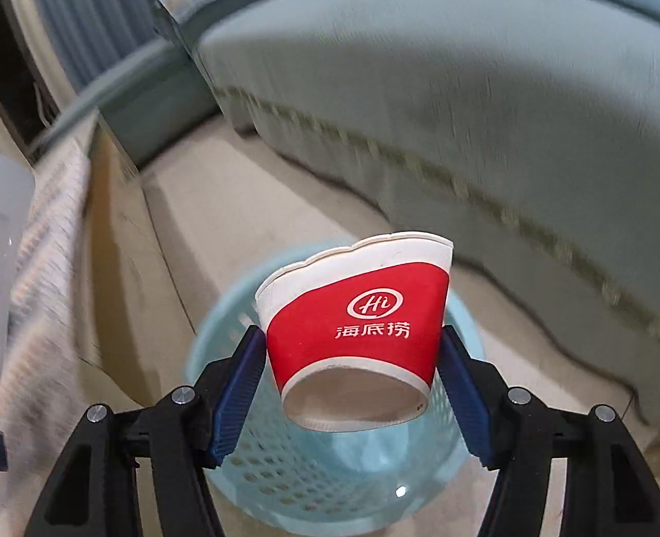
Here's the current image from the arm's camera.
(1) Distance of point (x=239, y=141) from the lens? Give it in millimetres. Roughly is fine. Tell me briefly.
Solution: The distance between the lens and point (x=239, y=141) is 1040 mm.
(2) How far from point (x=572, y=147) is point (x=414, y=114)? Give it in millimetres. Roughly is fine. Tell me briefly.
Solution: Measured in 3D, the distance from point (x=414, y=114) to point (x=572, y=147) is 208 mm.
(3) How far is point (x=426, y=183) from where the picture was taken? Give it in millimetres. Roughly is fine. Tell me briefly.
Solution: The z-distance from the camera to point (x=426, y=183) is 447 mm.
(4) Does the camera see point (x=390, y=250) from a shorter distance than point (x=224, y=68)? Reply YES or NO.
Solution: YES.
(5) How far is point (x=572, y=147) from me, looking through this camera? Give it in millimetres. Roughly is fine. Tell me briefly.
Solution: The z-distance from the camera to point (x=572, y=147) is 212 mm.
(6) Check which of point (x=414, y=114) and point (x=610, y=259) is farther from the camera. Tell me briefly.
Solution: Given point (x=414, y=114) and point (x=610, y=259), the farther one from the lens is point (x=414, y=114).
